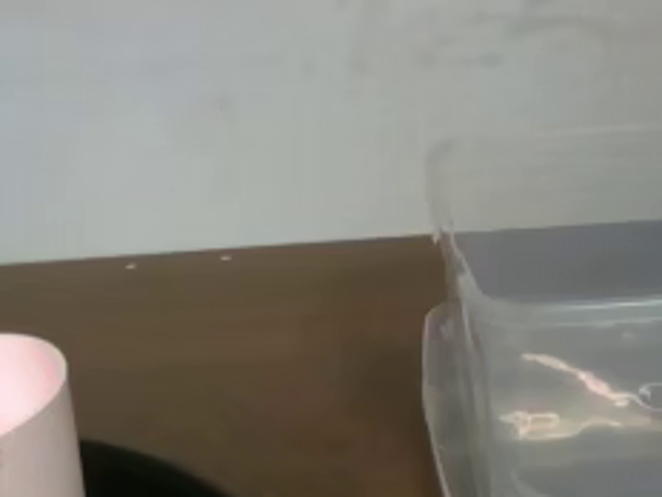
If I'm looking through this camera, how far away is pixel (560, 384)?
309 mm.
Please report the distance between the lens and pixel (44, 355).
328 mm.
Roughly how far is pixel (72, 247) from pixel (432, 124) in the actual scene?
259 mm.
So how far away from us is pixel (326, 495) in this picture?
377 mm.
